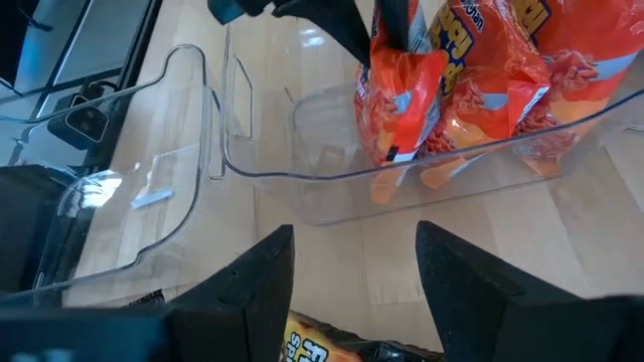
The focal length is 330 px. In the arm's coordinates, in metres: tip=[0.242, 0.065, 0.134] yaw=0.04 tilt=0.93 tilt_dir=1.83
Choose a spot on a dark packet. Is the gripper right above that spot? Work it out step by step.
Dark packet: pixel (322, 346)
Going straight down, the gripper lands at: (394, 309)
Offset right in the image: about -0.036 m
Offset up in the image: about -0.026 m
Image right, in the arm's axes = (cos(yaw), sin(yaw)) = (cos(0.04), sin(0.04)) = (0.999, 0.040)
Image up, in the arm's axes = (-sin(yaw), cos(yaw)) = (-0.040, 0.999)
Move = offset right * image right + offset up * image up = -0.036 * (0.999, 0.040) + (-0.026) * (-0.040, 0.999) = (-0.035, -0.027) m
Goal = tip + move = (0.242, 0.065) + (-0.035, -0.027) = (0.207, 0.038) m
Distance to move = sqrt((-0.035)^2 + (-0.027)^2) = 0.044 m
Lined up (within 0.02 m)? 0.044 >= 0.02, so no
